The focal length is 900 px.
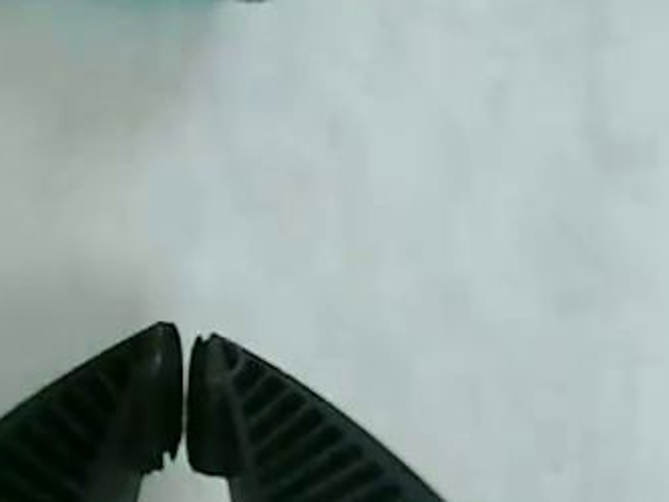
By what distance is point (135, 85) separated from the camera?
0.529 ft

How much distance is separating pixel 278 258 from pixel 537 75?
2.45 inches

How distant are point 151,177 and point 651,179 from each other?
0.318ft

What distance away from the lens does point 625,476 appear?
0.177 m

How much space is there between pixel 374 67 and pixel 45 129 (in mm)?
62

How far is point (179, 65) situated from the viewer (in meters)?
0.163

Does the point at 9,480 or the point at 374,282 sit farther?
the point at 374,282

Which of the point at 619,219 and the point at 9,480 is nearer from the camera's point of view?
the point at 9,480

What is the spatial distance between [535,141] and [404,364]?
50 mm

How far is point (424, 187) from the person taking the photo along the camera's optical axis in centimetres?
17.3

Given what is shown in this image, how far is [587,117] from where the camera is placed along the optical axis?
182mm

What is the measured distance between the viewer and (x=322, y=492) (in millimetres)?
102

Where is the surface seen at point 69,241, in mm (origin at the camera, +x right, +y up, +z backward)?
(-47, 2, -156)

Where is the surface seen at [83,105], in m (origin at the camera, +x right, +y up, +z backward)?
(-0.045, 0.026, -0.158)

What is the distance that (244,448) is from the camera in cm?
10.9

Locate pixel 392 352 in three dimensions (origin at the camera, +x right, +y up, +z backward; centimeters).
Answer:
(1.1, -1.9, -16.9)

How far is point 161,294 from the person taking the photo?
15.9 cm

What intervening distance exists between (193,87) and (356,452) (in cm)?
8.1

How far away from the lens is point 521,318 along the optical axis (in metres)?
0.175

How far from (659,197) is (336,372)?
73mm

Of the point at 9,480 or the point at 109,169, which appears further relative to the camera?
the point at 109,169
